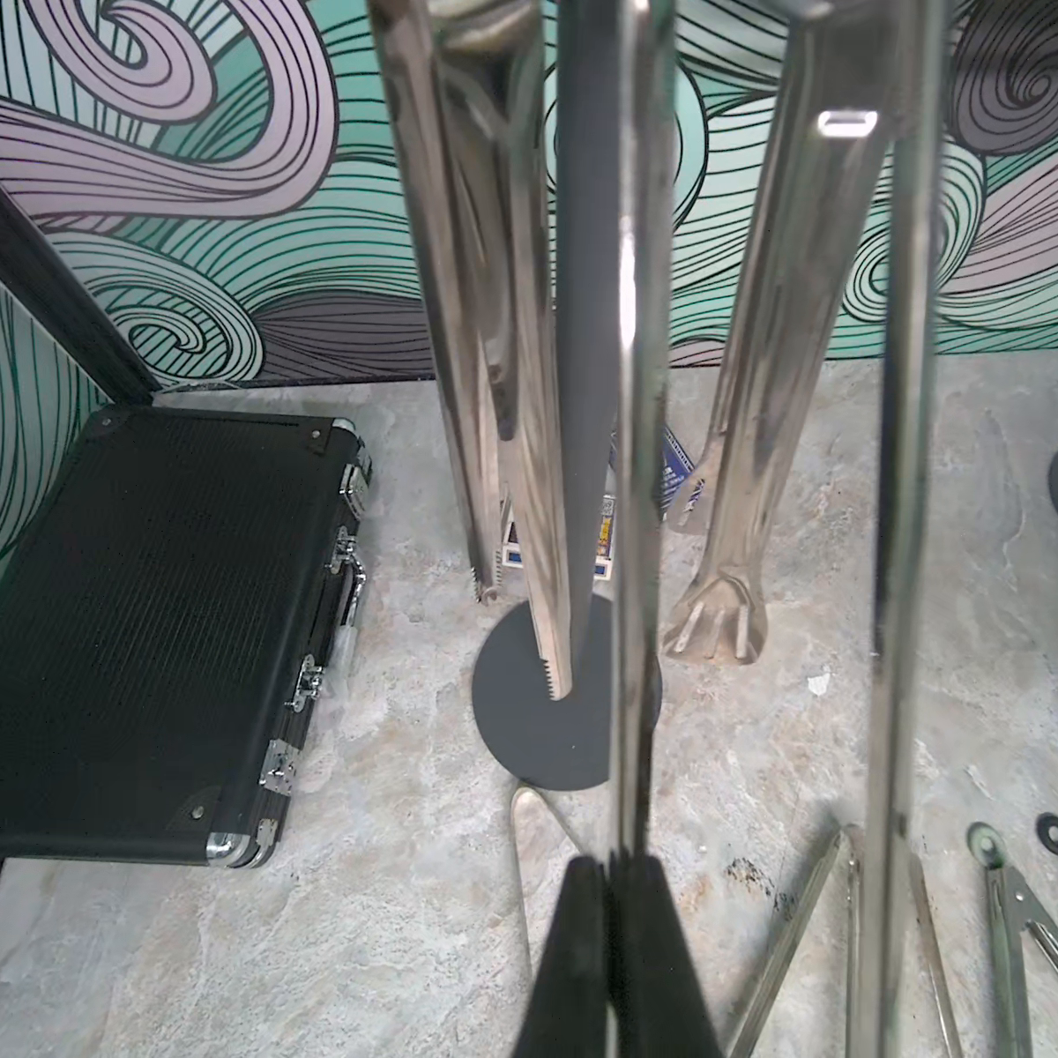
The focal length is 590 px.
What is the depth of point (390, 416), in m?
0.564
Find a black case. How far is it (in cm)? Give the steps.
Position in the image: (120, 718)
Endpoints: (110, 859), (137, 409)
Size in the image = sqrt((137 - 110)**2 + (859 - 409)**2) = 451 px
Actual size ~ 31.4 cm
Depth = focal length * actual size / size in the image = 590 * 31.4 / 451 = 41.1 cm
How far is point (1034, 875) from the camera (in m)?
0.402
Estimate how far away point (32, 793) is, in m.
0.355
